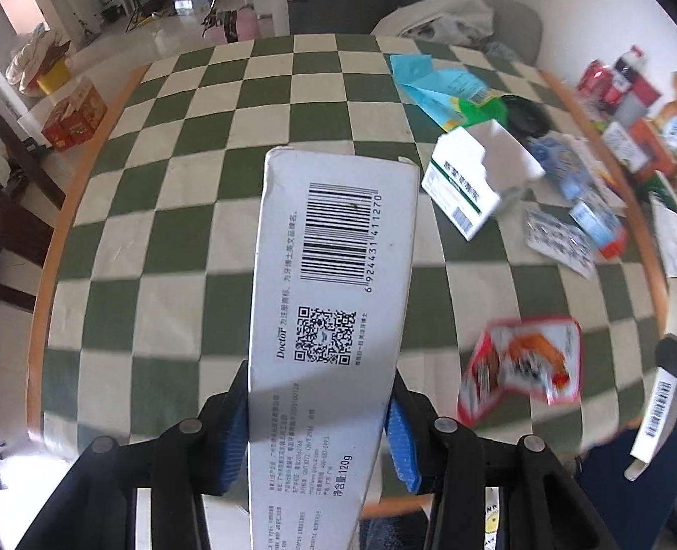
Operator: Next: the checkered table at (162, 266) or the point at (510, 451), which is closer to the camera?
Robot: the point at (510, 451)
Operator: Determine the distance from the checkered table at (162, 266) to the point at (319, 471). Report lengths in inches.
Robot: 9.9 in
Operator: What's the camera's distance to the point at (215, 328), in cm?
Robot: 24.9 cm
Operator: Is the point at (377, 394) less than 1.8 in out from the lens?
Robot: nope
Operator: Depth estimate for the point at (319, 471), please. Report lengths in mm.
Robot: 96 mm
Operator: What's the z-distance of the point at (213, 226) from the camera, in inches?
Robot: 11.2 in
